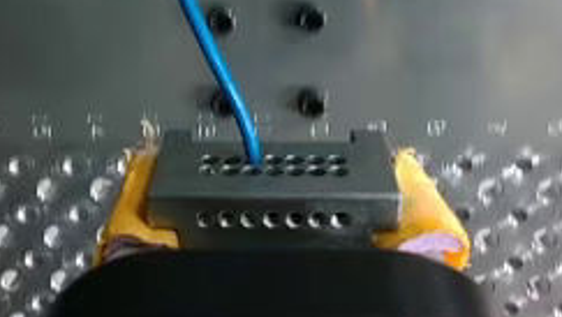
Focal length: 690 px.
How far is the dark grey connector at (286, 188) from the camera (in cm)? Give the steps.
Actual span ≈ 4.0 cm
Edges: (149, 188), (396, 188)
Span in the image = 396 − 149 = 247 px
Depth = focal length × actual span ÷ span in the image = 690 × 4.0 ÷ 247 = 11.2 cm
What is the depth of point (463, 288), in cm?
8.2
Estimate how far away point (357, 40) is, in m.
0.23
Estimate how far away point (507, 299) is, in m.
0.26
